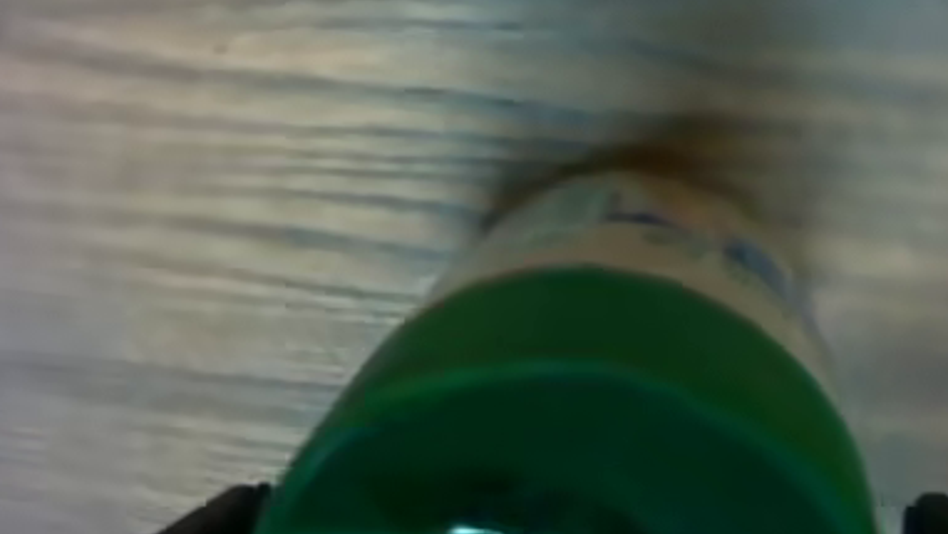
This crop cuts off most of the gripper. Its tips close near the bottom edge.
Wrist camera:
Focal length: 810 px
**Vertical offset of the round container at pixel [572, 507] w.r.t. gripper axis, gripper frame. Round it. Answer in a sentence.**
On the wrist cam picture, the round container is away from where the fingers aim, vertically, by 2 cm up.

